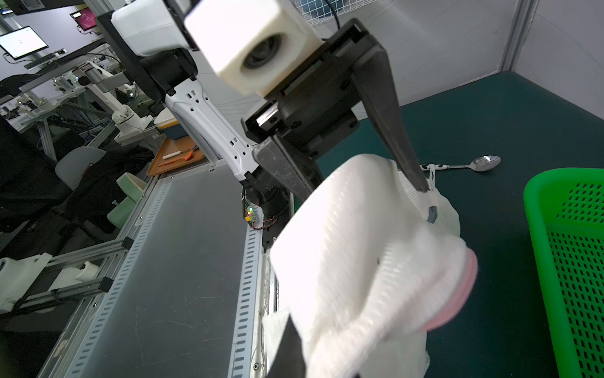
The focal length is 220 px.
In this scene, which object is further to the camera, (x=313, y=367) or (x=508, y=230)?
(x=508, y=230)

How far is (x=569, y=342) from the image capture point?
0.219m

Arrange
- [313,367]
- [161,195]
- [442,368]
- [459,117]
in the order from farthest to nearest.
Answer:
[161,195], [459,117], [442,368], [313,367]

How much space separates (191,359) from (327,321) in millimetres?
487

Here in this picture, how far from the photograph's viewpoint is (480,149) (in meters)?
0.515

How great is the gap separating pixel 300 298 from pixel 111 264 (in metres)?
0.815

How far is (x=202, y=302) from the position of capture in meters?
0.490

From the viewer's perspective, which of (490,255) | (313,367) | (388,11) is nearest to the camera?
(313,367)

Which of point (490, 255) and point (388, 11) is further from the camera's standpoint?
point (388, 11)

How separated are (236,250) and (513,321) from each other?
20.83 inches

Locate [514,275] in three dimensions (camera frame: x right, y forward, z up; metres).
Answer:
(0.347, 0.348, -0.132)

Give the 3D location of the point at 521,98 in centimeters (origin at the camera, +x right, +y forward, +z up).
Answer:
(61.5, 58.3, 23.6)

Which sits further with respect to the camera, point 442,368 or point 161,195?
point 161,195

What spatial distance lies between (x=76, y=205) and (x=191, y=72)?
134.7 cm

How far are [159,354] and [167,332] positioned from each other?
0.034 metres

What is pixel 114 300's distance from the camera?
22.37 inches

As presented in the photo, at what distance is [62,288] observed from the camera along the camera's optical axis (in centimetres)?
62.3

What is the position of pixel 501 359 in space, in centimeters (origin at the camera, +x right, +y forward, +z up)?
(27.4, 29.7, -21.9)

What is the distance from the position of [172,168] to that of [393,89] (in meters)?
0.938

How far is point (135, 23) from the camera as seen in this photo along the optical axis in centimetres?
30.4

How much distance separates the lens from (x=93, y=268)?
64.6 cm

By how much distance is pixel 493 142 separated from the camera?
51.6 cm

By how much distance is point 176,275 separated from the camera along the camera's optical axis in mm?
558
